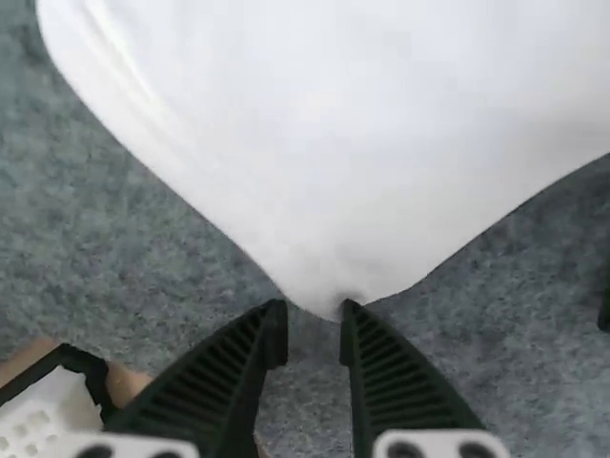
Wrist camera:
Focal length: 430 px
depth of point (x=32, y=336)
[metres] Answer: 0.14m.
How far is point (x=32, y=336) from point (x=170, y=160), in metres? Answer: 0.08m.
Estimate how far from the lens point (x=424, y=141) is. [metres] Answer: 0.11m.
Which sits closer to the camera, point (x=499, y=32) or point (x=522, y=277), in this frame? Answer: Point (x=499, y=32).
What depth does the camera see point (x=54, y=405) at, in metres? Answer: 0.14m.
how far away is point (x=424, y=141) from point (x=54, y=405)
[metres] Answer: 0.14m.
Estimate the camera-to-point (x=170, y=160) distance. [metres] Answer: 0.11m.
